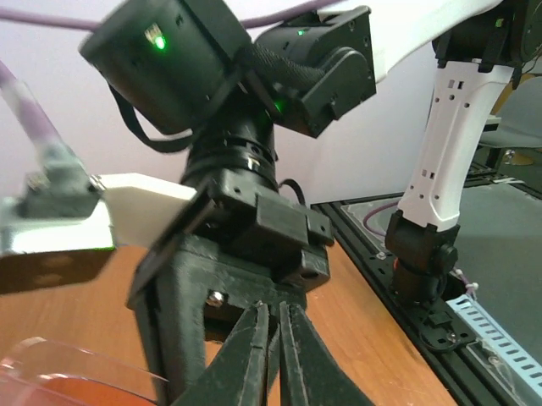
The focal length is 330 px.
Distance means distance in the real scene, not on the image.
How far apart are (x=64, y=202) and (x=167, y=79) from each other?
7.8 cm

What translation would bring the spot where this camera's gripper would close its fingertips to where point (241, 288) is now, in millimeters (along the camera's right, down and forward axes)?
(-12, 0, 42)

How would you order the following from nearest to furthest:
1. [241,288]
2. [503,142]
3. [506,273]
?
[241,288]
[506,273]
[503,142]

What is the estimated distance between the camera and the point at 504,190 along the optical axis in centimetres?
84.3

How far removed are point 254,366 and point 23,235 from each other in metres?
0.093

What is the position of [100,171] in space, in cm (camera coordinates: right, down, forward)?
(-31.0, -6.0, 60.8)

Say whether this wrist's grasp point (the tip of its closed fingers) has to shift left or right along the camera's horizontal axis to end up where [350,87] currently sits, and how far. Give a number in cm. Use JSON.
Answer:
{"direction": "right", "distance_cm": 4.9}

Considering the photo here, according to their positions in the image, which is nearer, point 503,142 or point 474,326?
point 474,326

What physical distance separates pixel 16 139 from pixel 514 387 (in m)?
0.801

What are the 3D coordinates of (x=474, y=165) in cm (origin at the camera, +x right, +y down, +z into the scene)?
(62.0, -11.6, 98.5)

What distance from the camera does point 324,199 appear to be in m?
0.774

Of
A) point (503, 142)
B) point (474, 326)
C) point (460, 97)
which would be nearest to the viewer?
point (460, 97)

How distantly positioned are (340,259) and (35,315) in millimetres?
499

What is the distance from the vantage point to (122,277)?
56.1 cm

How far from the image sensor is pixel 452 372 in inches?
16.17

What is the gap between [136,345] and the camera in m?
0.445

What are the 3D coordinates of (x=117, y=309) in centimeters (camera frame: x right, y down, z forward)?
(-22.9, 16.1, 49.9)

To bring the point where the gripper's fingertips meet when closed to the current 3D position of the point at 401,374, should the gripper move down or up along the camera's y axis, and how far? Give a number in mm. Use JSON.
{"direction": "down", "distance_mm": 177}

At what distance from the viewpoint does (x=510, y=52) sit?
0.317 meters

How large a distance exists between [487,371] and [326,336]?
0.658 feet

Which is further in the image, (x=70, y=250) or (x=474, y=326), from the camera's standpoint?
(x=474, y=326)

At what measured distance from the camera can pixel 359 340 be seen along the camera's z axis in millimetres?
452

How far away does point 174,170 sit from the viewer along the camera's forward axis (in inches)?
25.29

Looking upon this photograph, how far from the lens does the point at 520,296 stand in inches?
20.50

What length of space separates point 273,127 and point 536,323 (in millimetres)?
511

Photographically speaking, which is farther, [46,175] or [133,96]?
[133,96]

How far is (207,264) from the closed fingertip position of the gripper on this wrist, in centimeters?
4.7
